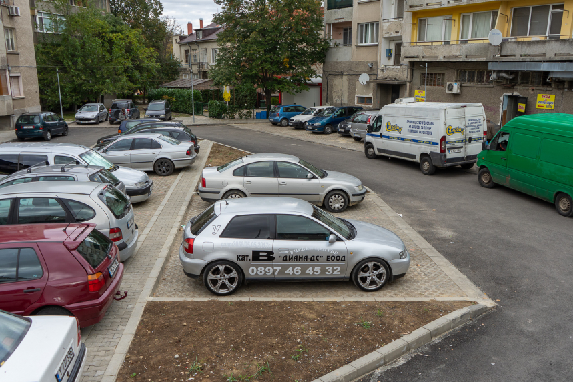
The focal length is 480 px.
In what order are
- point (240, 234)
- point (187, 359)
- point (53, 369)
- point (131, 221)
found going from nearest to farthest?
point (53, 369) < point (187, 359) < point (240, 234) < point (131, 221)

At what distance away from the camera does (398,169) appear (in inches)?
751

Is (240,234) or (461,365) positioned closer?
(461,365)

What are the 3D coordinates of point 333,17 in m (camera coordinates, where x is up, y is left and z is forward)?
(13.15, -3.60, 36.38)

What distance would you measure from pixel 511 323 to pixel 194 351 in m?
4.52

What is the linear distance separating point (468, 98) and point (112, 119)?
2611 centimetres

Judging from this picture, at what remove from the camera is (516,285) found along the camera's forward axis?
26.7ft

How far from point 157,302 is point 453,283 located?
4994 mm

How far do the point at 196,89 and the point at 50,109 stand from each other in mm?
13697

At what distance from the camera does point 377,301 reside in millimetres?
7490

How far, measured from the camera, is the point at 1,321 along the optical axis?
458 centimetres

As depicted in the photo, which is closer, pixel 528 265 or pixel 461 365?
pixel 461 365

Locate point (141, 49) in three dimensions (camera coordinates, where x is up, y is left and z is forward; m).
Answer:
(13.95, 14.34, 47.70)

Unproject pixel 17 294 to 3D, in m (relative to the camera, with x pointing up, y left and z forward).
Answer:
(-1.29, 3.36, 6.02)

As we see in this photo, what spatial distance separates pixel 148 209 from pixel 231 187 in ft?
8.31

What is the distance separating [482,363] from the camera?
5893 millimetres

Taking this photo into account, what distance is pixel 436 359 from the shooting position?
6.03m

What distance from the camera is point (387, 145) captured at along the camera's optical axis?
1964 centimetres

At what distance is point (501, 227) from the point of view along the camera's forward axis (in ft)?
37.2

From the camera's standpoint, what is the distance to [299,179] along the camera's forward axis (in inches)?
487

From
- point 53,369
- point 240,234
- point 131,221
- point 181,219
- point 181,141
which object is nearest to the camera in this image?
point 53,369

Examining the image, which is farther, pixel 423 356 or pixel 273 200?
pixel 273 200

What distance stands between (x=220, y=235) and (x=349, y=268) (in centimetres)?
218
